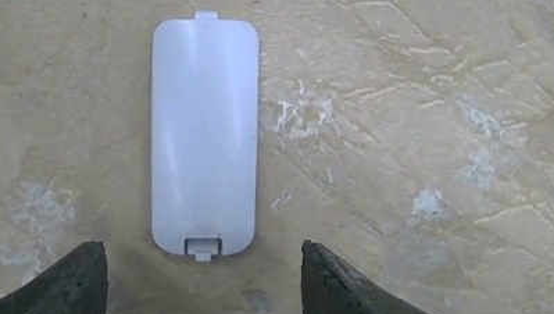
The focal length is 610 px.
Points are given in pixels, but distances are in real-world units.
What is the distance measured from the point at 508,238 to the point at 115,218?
0.110m

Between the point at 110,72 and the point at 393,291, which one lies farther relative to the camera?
the point at 393,291

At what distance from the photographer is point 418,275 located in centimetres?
17.6

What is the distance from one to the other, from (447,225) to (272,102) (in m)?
0.061

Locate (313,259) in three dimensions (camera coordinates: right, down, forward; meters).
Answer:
(0.007, 0.022, 0.132)

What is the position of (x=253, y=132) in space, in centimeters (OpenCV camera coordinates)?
(-0.7, -0.6, 15.9)

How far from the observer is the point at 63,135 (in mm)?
155

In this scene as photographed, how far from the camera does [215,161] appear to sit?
6.19 inches

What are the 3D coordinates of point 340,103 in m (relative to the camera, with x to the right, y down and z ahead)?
(0.017, -0.014, 0.164)

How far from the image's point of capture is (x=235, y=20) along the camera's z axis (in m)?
0.156

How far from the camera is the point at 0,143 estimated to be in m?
0.153

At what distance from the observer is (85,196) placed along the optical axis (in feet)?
0.519

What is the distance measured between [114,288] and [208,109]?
5.6cm

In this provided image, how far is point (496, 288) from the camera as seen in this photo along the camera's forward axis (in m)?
0.180

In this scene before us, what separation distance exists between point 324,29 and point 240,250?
62 millimetres

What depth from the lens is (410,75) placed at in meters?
0.165

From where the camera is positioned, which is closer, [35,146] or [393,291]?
[35,146]

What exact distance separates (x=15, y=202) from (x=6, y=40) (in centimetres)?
4.3

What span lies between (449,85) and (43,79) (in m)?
0.108

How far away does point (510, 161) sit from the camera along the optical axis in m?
0.174
